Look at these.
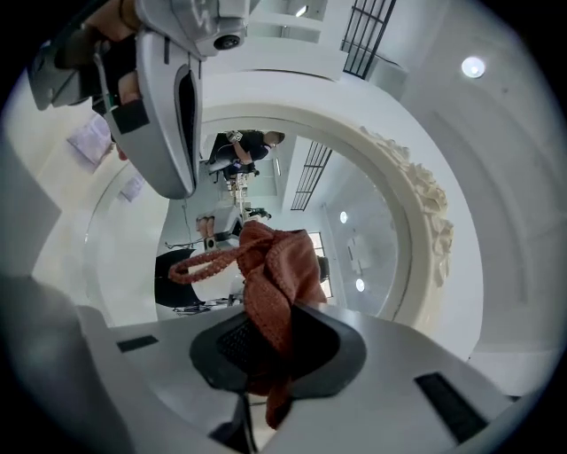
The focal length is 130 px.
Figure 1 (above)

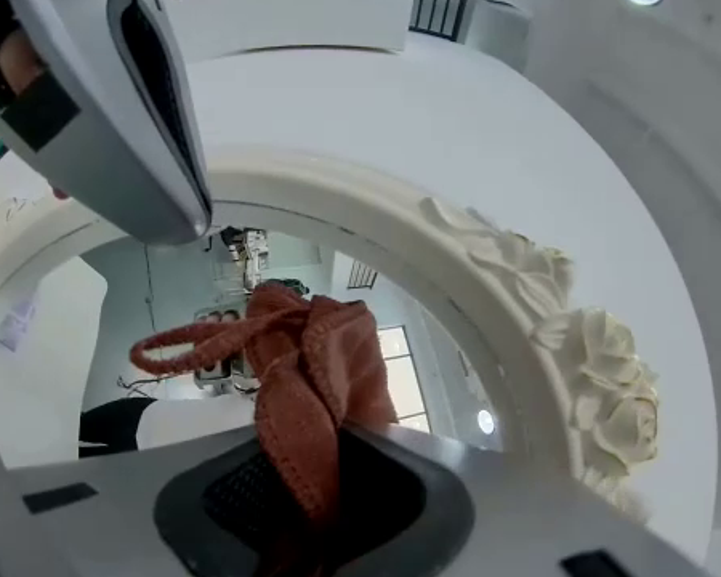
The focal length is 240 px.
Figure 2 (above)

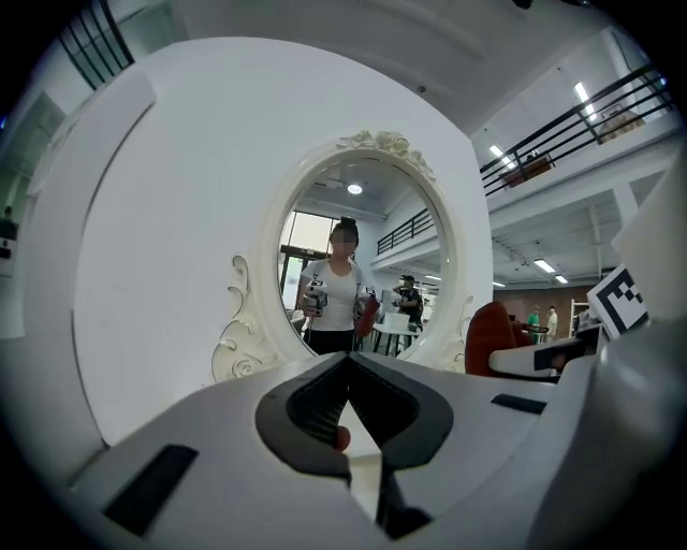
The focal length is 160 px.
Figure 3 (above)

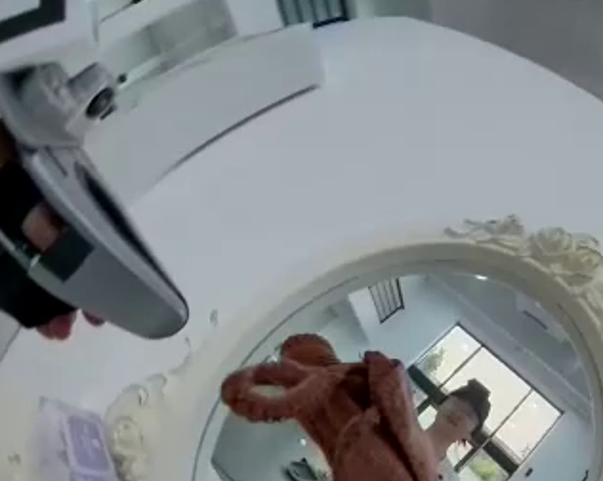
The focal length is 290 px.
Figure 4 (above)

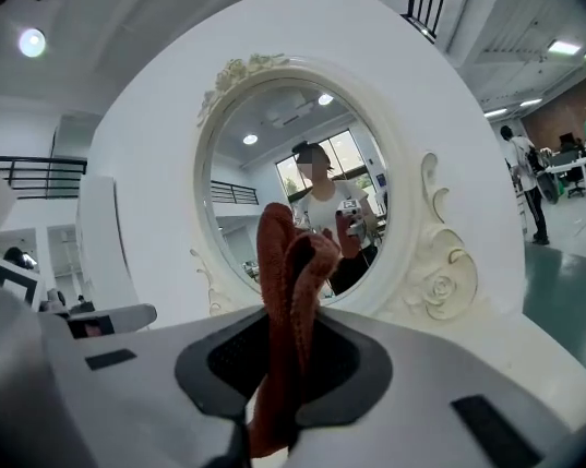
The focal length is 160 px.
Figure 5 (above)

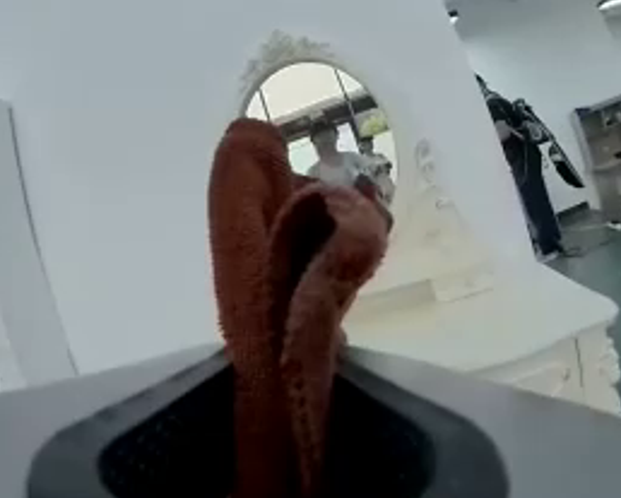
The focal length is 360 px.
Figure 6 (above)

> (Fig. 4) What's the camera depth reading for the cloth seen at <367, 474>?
2.6 in from the camera.
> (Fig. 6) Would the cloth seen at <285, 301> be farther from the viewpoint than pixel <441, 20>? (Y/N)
N.
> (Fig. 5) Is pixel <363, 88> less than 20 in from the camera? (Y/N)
Y.
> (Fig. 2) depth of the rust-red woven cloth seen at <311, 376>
The camera is 3.6 in from the rust-red woven cloth seen at <311, 376>.
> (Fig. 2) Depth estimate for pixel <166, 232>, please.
Pixel <166, 232> sits about 2.5 in away.
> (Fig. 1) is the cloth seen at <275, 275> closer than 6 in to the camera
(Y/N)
Y.
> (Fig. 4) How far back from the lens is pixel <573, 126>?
Approximately 20.7 in.
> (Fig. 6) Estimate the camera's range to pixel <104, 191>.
Its depth is about 44.6 in.
